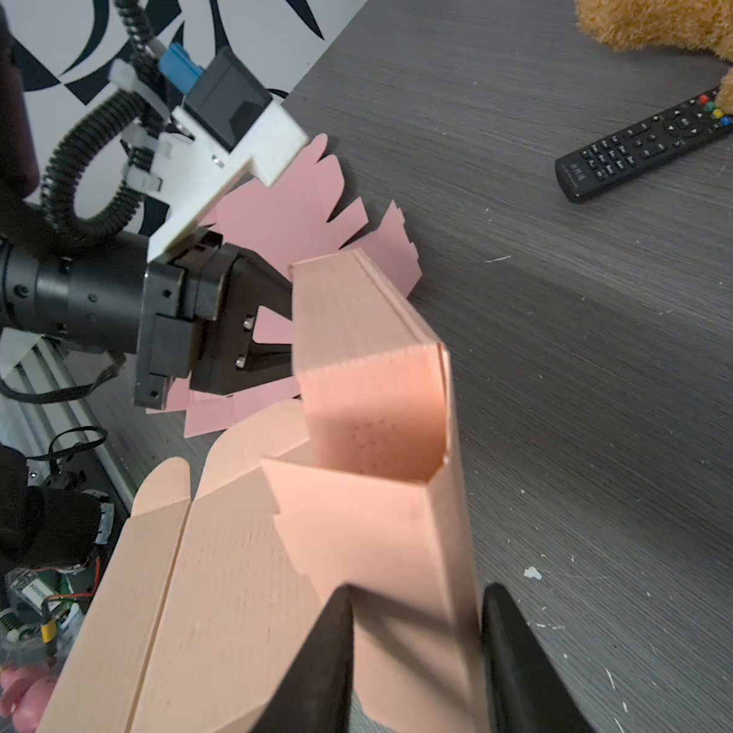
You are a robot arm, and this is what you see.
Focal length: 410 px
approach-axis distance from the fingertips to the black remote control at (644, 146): 32.1 centimeters.
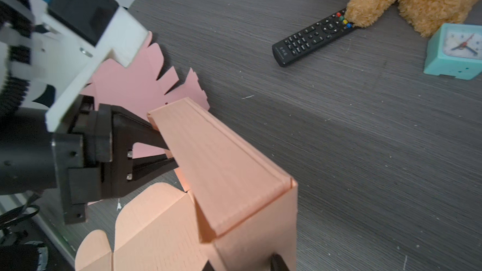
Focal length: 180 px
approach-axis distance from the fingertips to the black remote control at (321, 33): 31.1 centimeters.
